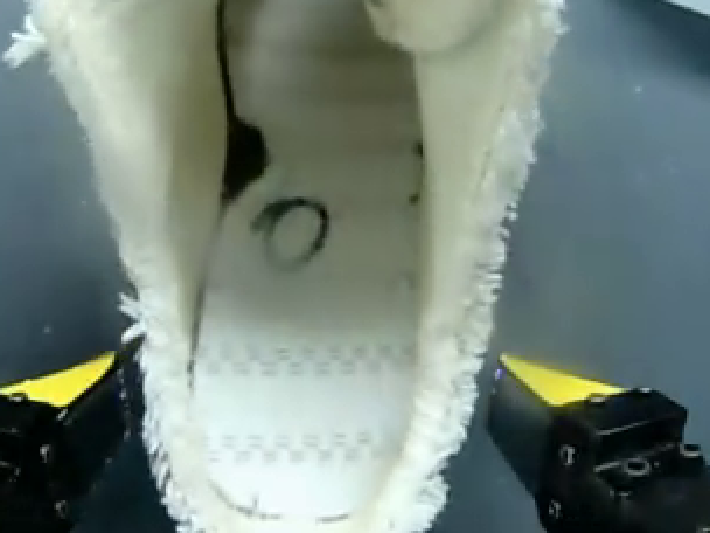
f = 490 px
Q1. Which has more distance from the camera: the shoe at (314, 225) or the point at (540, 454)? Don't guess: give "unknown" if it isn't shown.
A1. The shoe at (314, 225) is the farther one.

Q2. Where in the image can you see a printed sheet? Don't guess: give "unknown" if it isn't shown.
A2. unknown

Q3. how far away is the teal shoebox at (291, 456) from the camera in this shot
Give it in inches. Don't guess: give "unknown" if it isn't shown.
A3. unknown

